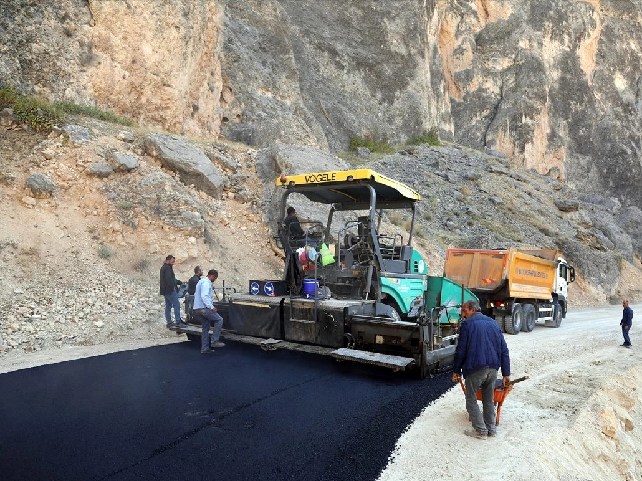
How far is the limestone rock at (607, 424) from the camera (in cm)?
524.6
